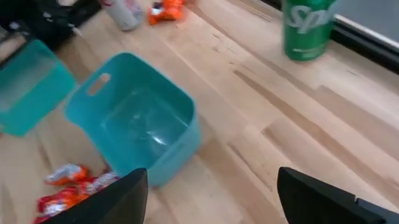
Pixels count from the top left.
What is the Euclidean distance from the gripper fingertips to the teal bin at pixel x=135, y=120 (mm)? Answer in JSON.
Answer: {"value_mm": 341}
